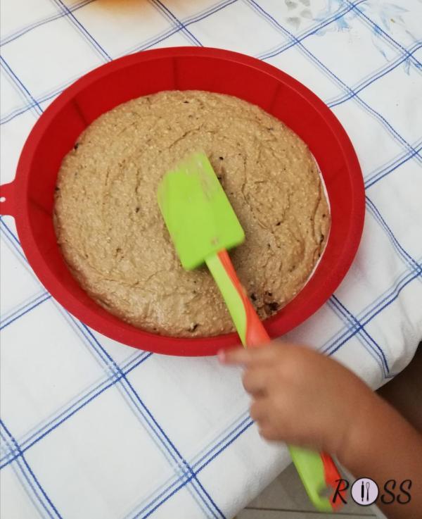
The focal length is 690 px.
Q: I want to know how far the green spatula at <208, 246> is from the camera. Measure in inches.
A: 19.2 inches
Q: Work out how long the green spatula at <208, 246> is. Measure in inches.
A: 10.6 inches
